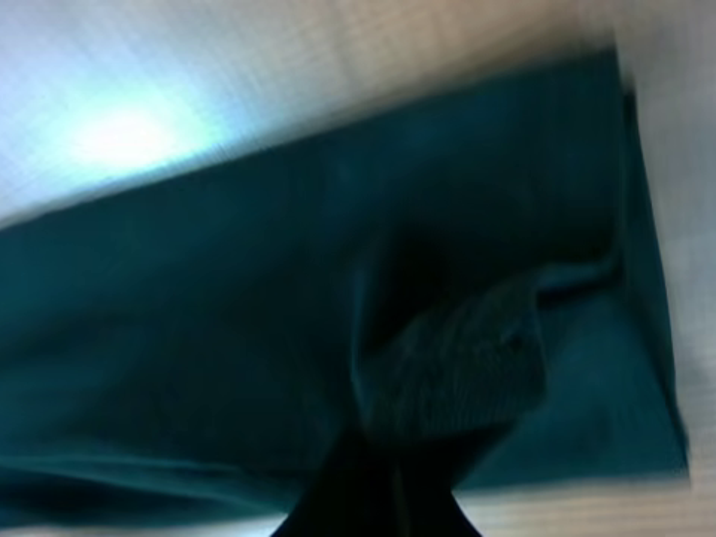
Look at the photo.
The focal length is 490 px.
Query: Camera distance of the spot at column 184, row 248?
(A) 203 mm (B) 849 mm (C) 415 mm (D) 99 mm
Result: (A)
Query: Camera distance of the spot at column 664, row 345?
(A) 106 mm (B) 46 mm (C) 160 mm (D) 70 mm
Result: (C)
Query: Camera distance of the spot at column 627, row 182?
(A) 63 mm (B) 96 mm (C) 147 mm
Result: (C)
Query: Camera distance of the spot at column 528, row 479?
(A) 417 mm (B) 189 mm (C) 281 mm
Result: (B)
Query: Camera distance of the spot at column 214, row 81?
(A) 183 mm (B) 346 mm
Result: (A)
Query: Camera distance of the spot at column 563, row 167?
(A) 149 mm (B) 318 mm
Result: (A)
